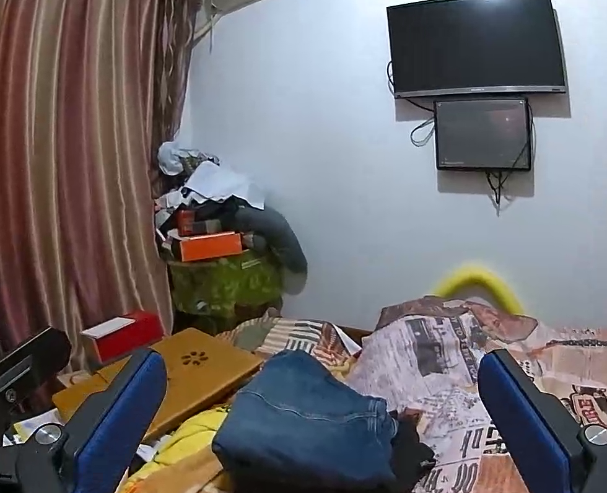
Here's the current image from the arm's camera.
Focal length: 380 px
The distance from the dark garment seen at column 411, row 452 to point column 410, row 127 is 1.38 metres.
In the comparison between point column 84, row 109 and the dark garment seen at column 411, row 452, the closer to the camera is the dark garment seen at column 411, row 452.
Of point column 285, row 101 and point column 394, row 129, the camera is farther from point column 285, row 101.
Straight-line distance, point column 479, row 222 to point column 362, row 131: 0.67 metres.
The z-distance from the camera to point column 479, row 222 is 1.48 metres.
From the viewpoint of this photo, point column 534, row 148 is 1.29 metres away.
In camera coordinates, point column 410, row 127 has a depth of 1.56 metres.
